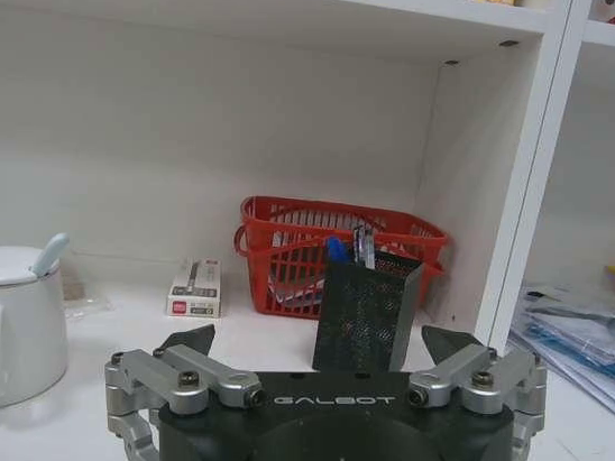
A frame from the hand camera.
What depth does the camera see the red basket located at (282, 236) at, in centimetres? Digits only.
46.3

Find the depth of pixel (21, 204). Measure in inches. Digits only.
23.3

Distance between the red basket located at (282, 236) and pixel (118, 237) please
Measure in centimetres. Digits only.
28.7

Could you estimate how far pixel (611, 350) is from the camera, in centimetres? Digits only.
43.6

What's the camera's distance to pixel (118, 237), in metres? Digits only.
0.615

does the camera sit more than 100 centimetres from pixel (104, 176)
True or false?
false

